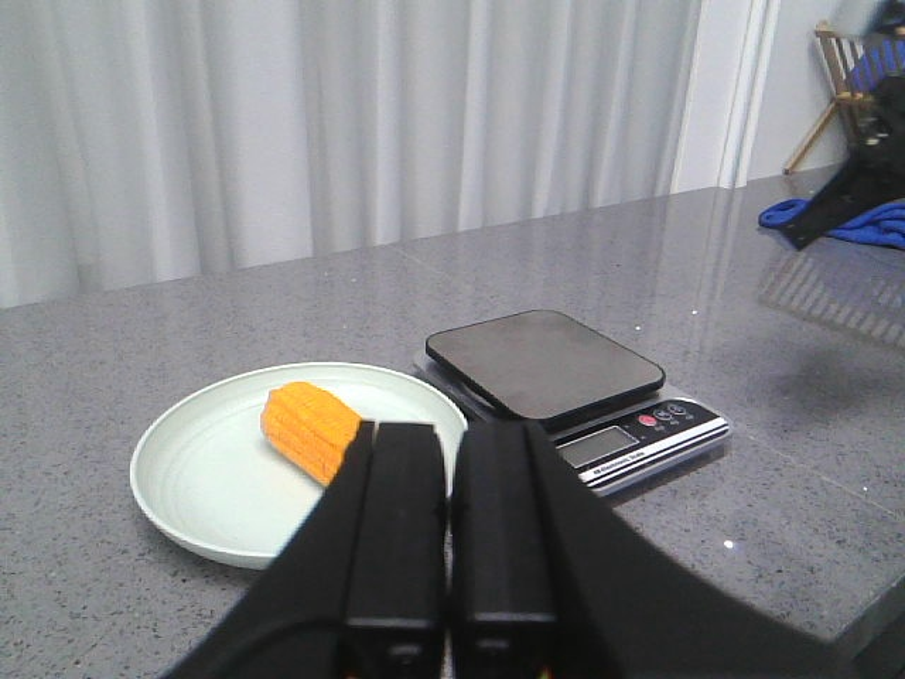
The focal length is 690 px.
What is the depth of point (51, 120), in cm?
65.0
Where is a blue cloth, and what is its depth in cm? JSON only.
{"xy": [881, 225], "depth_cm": 93.7}
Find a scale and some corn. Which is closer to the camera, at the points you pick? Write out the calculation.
Scale: pixel (617, 423), depth ~ 46.2 cm
Corn: pixel (308, 425), depth ~ 41.3 cm
Compare the depths: 41.3 < 46.2
Closer to the camera: corn
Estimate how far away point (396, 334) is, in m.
0.634
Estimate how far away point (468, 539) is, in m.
0.087
